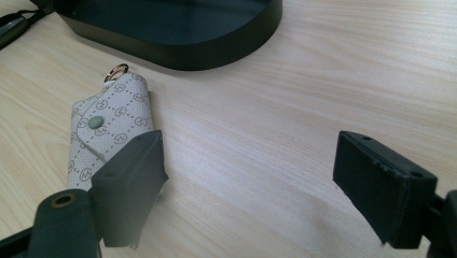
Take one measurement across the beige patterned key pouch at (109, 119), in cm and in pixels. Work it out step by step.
Real size: about 7.7 cm
Edge pixels: (69, 157), (147, 85)
Apparent size = sqrt((147 - 69)^2 + (157 - 85)^2) = 106 px
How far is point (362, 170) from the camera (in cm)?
7.9
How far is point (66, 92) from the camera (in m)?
0.231
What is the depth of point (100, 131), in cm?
15.7
